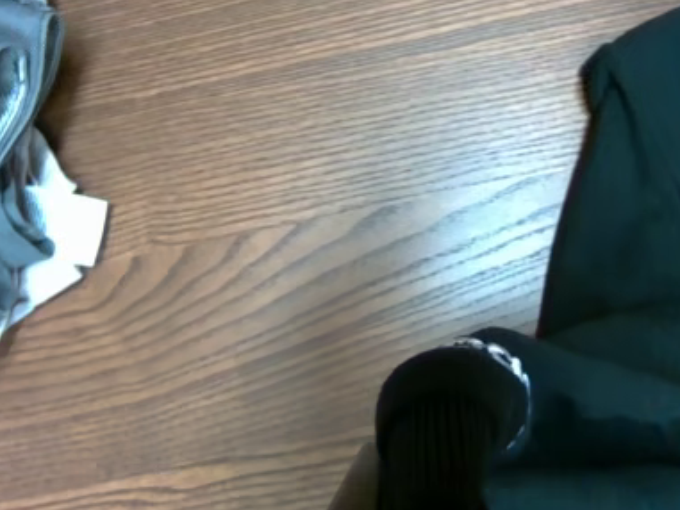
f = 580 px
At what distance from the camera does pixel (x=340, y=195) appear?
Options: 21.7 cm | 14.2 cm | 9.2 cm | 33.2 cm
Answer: 33.2 cm
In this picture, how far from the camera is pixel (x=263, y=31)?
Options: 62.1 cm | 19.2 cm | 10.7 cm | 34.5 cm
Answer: 34.5 cm
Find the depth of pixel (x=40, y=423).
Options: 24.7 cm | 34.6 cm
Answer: 34.6 cm
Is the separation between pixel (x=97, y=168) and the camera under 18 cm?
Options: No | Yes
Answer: No
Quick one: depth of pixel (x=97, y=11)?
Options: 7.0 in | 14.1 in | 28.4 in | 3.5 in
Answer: 14.1 in
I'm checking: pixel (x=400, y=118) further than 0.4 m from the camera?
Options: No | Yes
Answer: No
